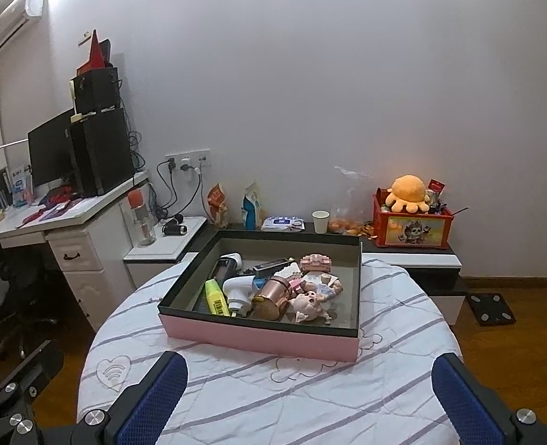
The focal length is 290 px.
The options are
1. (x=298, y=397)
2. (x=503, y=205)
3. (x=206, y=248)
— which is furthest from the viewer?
(x=503, y=205)

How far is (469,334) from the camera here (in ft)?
3.626

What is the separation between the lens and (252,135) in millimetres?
1304

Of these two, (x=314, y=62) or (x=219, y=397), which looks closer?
(x=219, y=397)

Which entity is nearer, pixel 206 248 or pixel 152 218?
pixel 206 248

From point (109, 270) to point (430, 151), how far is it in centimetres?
151.8

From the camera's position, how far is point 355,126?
120.4 centimetres

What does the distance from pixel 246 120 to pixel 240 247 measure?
86.0 cm

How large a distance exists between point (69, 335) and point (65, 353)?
157mm

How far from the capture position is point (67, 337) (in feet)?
4.515

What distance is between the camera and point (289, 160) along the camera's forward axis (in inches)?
52.01

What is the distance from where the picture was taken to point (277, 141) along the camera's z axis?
1296 mm

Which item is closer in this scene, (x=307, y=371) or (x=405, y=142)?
(x=307, y=371)

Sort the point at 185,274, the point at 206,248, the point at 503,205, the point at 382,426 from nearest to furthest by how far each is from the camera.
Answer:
the point at 382,426 < the point at 185,274 < the point at 206,248 < the point at 503,205

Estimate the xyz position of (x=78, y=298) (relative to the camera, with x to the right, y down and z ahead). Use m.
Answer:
(-0.978, 0.319, 1.181)

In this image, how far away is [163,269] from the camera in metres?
1.215

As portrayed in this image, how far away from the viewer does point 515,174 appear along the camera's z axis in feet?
3.641

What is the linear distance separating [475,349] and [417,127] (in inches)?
41.78

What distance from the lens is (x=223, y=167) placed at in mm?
1388

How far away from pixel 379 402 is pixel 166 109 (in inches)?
56.97

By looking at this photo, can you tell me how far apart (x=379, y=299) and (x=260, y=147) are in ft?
3.384

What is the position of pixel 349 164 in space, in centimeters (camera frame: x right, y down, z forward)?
(33.3, -26.8, 128.0)

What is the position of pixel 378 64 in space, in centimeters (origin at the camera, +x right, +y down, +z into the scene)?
(41.4, -69.7, 107.0)
